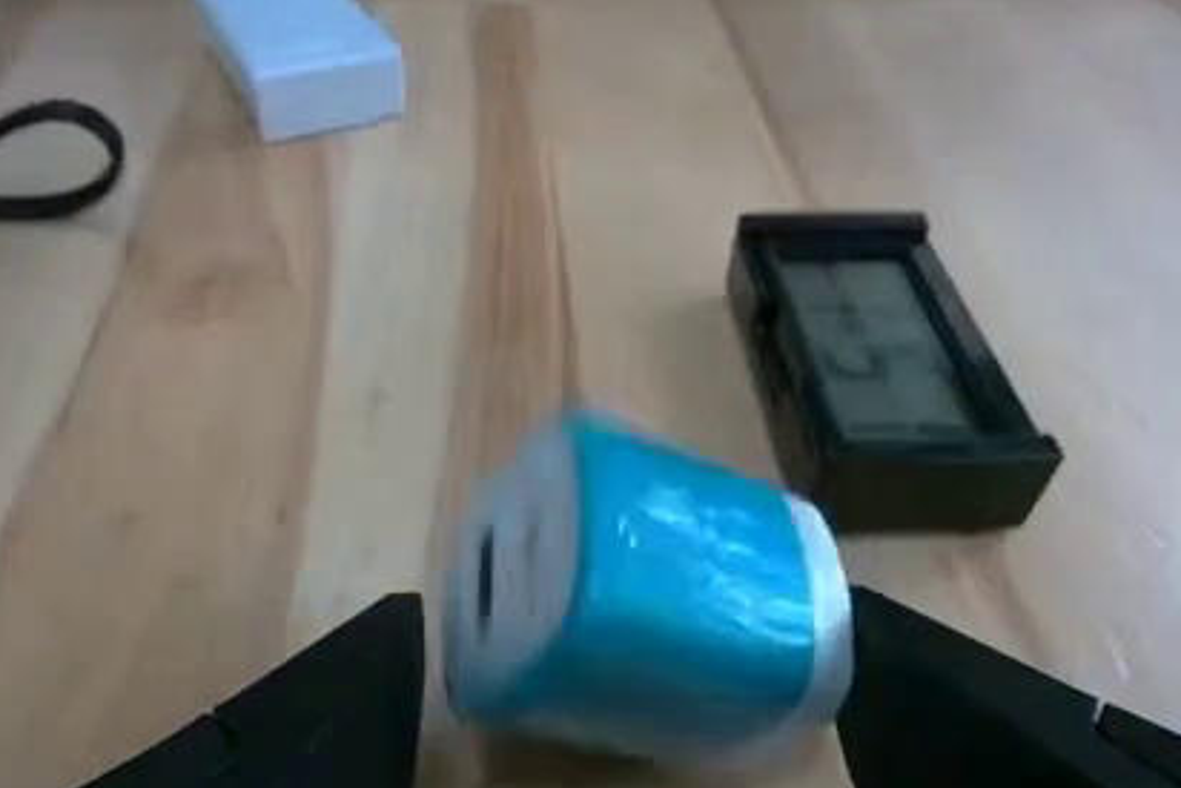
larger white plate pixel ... Not found.
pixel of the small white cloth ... No small white cloth visible.
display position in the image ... x=881, y=362
